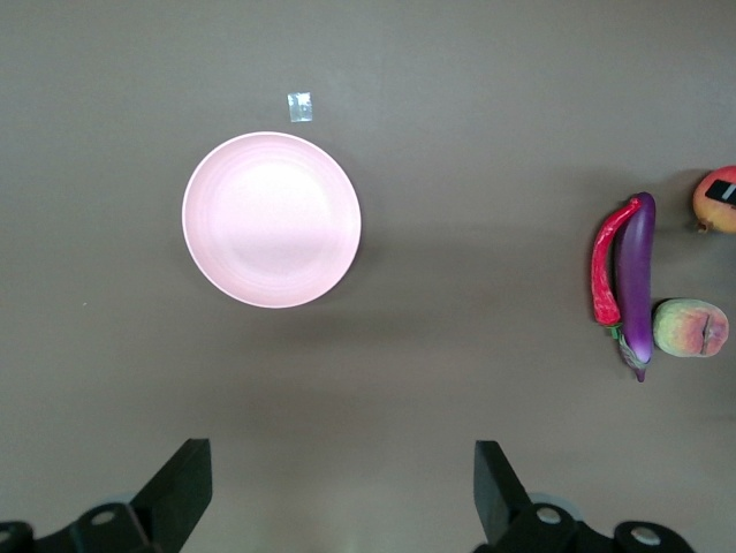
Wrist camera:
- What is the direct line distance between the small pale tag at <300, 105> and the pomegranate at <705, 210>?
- Approximately 49.3 cm.
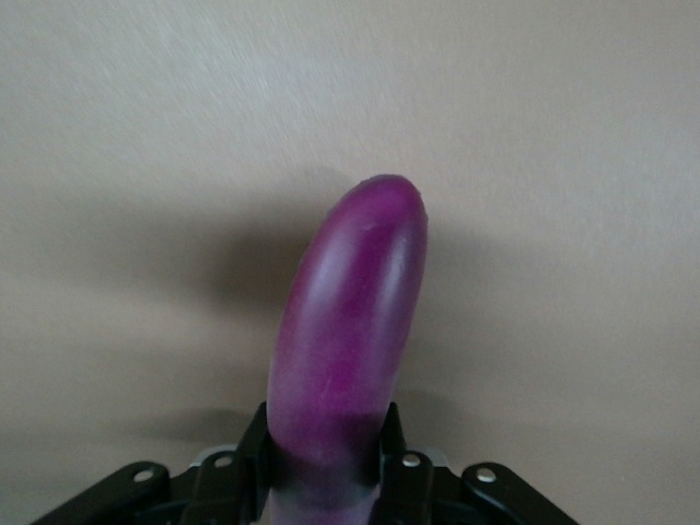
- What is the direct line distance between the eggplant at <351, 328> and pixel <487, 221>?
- Approximately 7.5 cm.
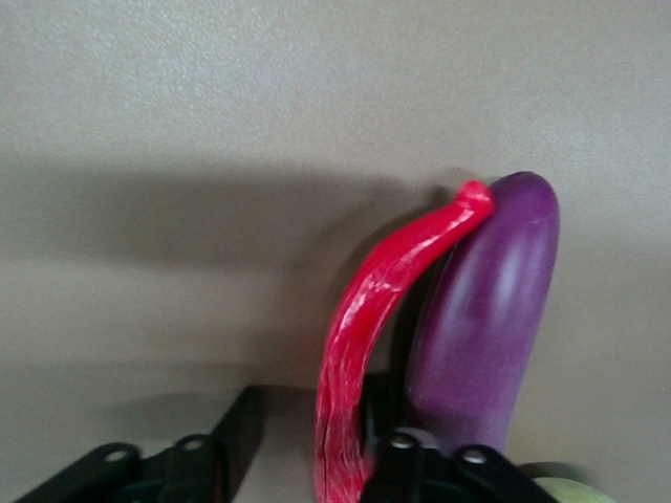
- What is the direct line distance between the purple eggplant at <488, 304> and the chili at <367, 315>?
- Approximately 3.7 cm.
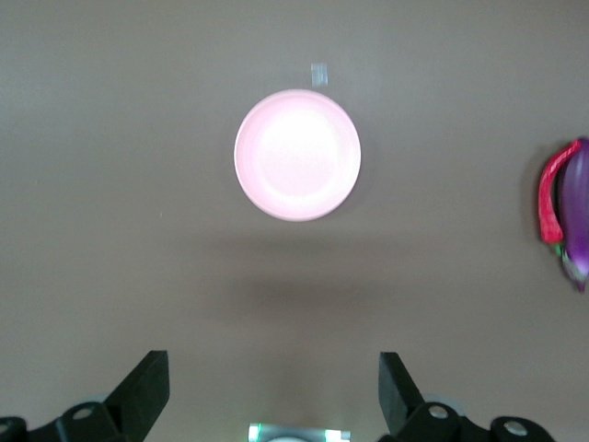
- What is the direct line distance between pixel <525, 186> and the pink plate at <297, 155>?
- Approximately 37.0 cm.
